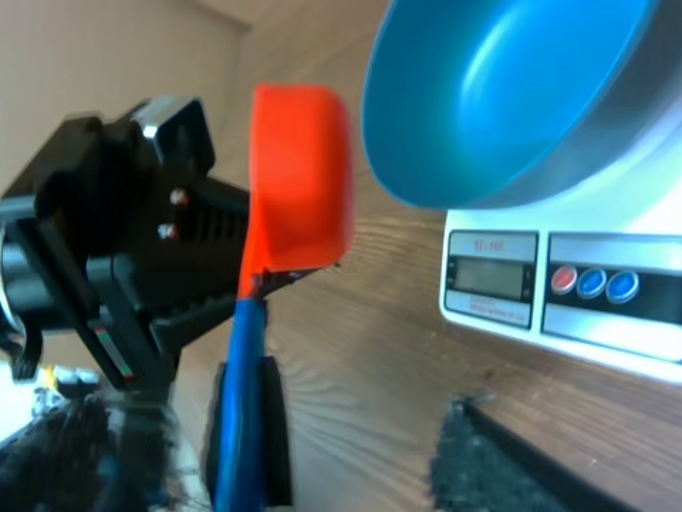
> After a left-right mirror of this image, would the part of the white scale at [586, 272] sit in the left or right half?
Left.
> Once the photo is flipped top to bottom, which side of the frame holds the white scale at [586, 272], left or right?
Right.
